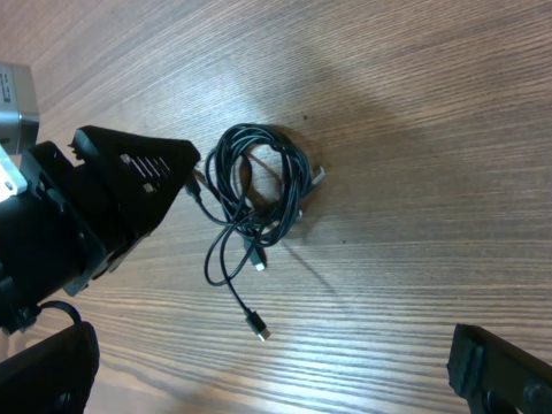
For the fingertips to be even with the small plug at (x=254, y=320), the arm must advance 21.5 centimetres.
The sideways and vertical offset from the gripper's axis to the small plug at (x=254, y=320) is 2.7 centimetres to the left and 18.3 centimetres down.
